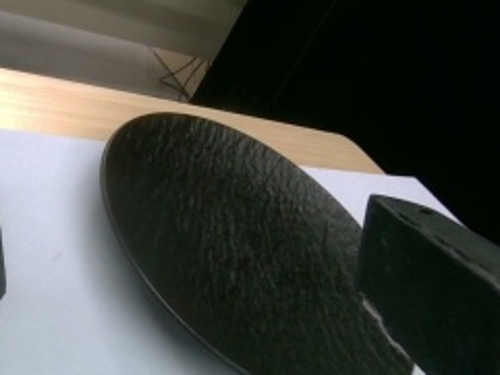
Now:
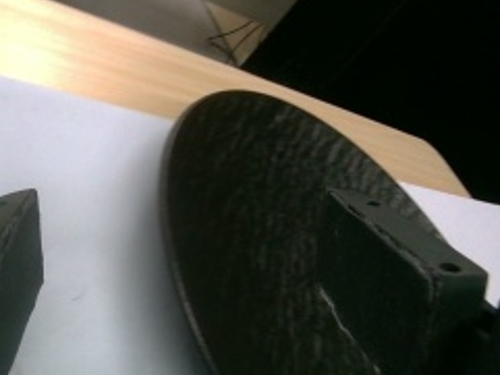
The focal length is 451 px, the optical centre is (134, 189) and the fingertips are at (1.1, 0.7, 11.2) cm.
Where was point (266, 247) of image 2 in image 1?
[189, 217]
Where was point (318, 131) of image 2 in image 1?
[226, 135]
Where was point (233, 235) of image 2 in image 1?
[162, 210]
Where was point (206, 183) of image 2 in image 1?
[137, 178]
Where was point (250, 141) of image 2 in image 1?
[170, 148]
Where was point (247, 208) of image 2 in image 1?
[173, 193]
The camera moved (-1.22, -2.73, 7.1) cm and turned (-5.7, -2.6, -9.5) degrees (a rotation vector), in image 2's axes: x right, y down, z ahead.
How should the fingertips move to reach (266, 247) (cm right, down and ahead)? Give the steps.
Same point in image 1: (189, 217)
Lens distortion: small
With the camera's turn undone = (189, 217) rotated by (5.7, 2.6, 9.5) degrees = (208, 183)
Shift in y = 183 - 247 = -64 px
Pixels from centre = 183 - 189 = -6 px
Depth = (focal length · move down - pixels from centre · move ahead) / shift = (451 · (-2.73) - (-6) · 7.1) / (-64) = (-1231.23 - (-42.6)) / (-64) = -1188.63 / (-64) = 18.6 cm
Right of the camera = (x - centre x) · depth / focal length = (266 - 134) · 18.6 / 451 = 5.4 cm
Down from the camera = (y - centre y) · depth / focal length = (247 - 189) · 18.6 / 451 = 2.4 cm
Offset = (right, down, depth) - fingertips = (5.4, 2.4, 18.6) - (1.1, 0.7, 11.2) = (4.3, 1.7, 7.4) cm
Between the fingers? no
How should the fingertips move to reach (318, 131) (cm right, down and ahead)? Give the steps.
Same point in image 1: (226, 135)
Lens distortion: small
With the camera's turn undone = (226, 135) rotated by (5.7, 2.6, 9.5) degrees = (261, 106)
Shift in x = 261 - 318 = -57 px
Pixels from centre = 261 - 134 = 127 px
Depth = (focal length · move right - pixels from centre · move ahead) / shift = (451 · (-1.22) - 127 · 7.1) / (-57) = (-550.22 - 901.7) / (-57) = -1451.92 / (-57) = 25.5 cm
Right of the camera = (x - centre x) · depth / focal length = (318 - 134) · 25.5 / 451 = 10.4 cm
Down from the camera = (y - centre y) · depth / focal length = (131 - 189) · 25.5 / 451 = -3.3 cm
Offset = (right, down, depth) - fingertips = (10.4, -3.3, 25.5) - (1.1, 0.7, 11.2) = (9.3, -4.0, 14.3) cm
Between the fingers? no
